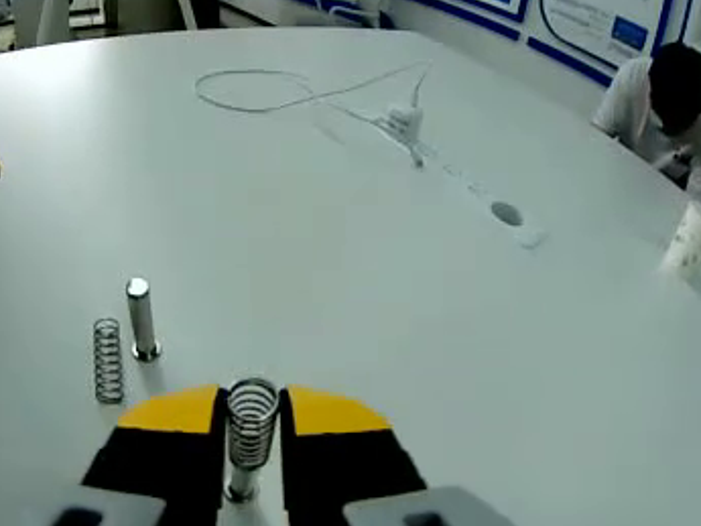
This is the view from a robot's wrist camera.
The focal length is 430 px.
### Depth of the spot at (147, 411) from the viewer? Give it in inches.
about 3.3 inches

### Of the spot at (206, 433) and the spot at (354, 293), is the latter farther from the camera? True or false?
true

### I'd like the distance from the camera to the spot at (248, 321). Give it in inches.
about 10.5 inches

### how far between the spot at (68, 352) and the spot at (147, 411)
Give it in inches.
about 6.8 inches

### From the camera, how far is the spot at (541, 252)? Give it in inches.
about 15.8 inches

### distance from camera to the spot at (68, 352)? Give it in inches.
about 8.2 inches

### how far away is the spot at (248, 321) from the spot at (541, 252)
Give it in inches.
about 11.5 inches

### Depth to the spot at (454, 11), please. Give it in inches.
about 85.1 inches

